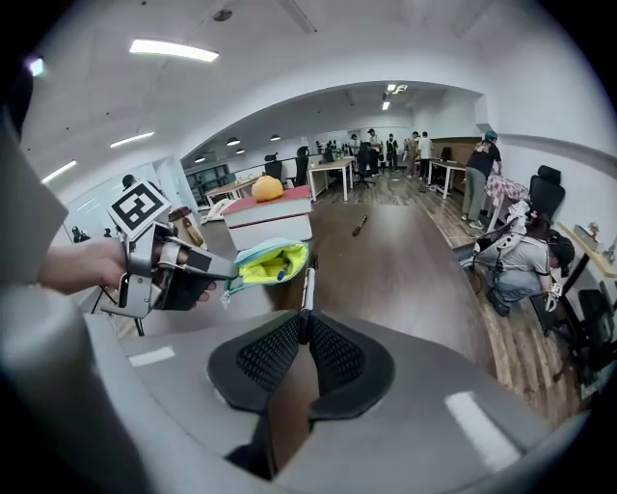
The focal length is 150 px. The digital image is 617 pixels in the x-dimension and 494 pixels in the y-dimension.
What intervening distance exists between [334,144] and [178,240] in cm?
569.2

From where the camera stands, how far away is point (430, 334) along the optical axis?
162mm

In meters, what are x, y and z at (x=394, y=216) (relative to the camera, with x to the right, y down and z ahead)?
(0.327, -0.092, 0.500)

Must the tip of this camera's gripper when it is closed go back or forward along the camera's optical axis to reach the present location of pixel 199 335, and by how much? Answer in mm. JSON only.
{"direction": "back", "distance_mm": 53}

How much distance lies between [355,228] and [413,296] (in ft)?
0.946

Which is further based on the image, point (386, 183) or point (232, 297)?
point (386, 183)

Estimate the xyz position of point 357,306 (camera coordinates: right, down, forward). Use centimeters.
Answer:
(8.6, 11.6, 23.7)

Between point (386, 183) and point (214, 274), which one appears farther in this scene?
point (386, 183)

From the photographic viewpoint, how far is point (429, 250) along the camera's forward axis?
0.316 m

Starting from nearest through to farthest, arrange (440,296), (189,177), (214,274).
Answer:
(214,274) < (440,296) < (189,177)

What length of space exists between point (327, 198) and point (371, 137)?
355.8 cm

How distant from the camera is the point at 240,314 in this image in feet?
0.841

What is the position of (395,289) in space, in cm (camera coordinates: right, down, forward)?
(16.8, 9.5, 24.8)

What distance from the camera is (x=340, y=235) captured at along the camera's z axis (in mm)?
445

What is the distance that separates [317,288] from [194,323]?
282 mm

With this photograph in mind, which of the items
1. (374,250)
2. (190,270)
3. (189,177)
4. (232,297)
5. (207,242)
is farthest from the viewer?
(189,177)

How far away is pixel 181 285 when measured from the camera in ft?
0.529

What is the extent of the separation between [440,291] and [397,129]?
6.372 meters

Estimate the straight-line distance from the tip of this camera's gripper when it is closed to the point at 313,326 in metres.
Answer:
0.018

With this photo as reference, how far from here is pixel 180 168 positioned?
3.766 meters

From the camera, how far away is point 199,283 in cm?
17.4

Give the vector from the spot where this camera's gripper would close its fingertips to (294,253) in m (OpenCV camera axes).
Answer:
(-0.016, -0.033, 0.130)

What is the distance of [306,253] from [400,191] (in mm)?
3764

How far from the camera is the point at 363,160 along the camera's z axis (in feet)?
10.412

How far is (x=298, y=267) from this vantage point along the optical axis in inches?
8.67

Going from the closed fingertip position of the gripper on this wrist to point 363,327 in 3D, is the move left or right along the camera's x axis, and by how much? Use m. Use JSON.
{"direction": "right", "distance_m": 0.039}

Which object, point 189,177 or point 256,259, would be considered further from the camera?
point 189,177
